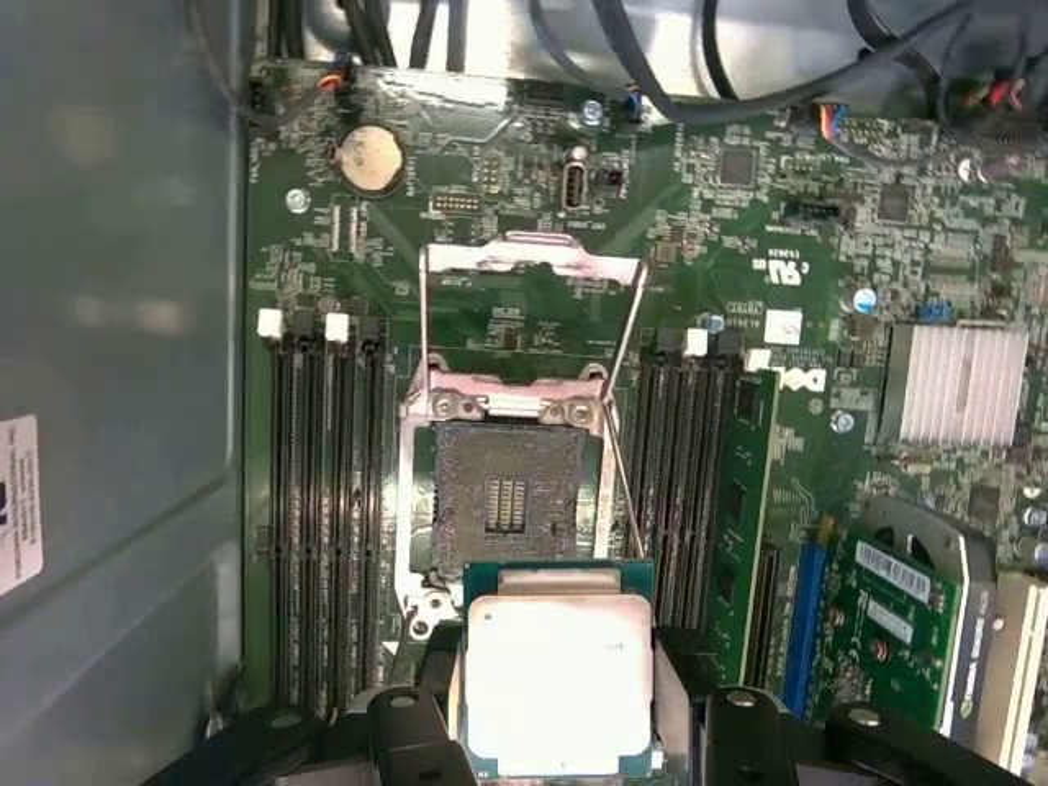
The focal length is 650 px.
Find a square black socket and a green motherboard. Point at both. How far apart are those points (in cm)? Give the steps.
Square black socket: at (500, 510), depth ≈ 22.9 cm
Green motherboard: at (786, 295), depth ≈ 22.9 cm
Difference in the image plane ≈ 12.7 cm
Depth difference = 22.9 − 22.9 = 0.0 cm
Straight-line distance = √(difference in the image plane² + depth difference²) = √(12.7² + 0.0²) = 12.7 cm
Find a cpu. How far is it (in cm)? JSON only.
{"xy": [557, 678], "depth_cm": 14.8}
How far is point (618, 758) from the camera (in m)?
0.152
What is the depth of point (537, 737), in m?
0.150
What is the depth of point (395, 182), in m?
0.211
